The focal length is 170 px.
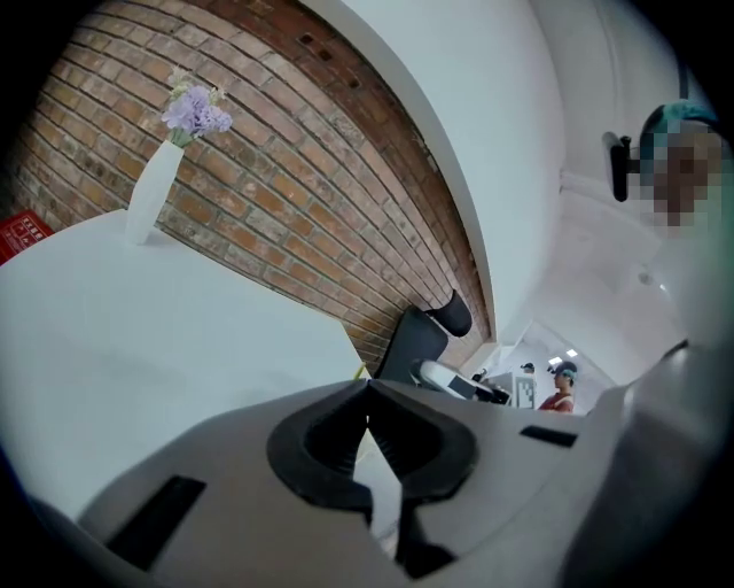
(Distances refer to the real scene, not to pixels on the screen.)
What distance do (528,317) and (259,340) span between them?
354.8 centimetres

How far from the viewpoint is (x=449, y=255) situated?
33.63 inches

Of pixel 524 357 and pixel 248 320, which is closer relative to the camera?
pixel 248 320

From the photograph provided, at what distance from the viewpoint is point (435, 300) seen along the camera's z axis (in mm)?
1011

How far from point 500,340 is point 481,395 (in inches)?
110.34

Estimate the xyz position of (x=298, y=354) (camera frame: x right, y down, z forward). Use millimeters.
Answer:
(-167, 147, 392)

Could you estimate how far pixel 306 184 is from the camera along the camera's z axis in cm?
41.7

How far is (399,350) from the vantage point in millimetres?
791

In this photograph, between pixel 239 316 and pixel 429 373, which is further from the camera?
pixel 239 316

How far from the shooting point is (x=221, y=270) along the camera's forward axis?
394 millimetres

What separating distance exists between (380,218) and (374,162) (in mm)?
186

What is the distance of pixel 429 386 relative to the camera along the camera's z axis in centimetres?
20.1

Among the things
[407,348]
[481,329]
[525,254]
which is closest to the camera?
[407,348]

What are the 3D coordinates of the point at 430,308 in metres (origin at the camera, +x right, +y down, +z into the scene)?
(0.390, 0.090, 1.031)

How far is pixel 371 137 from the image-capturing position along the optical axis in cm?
41.4

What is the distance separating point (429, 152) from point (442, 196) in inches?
7.57

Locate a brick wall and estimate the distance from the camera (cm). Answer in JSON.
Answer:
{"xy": [299, 206], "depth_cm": 44.0}

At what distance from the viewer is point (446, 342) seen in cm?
103.6
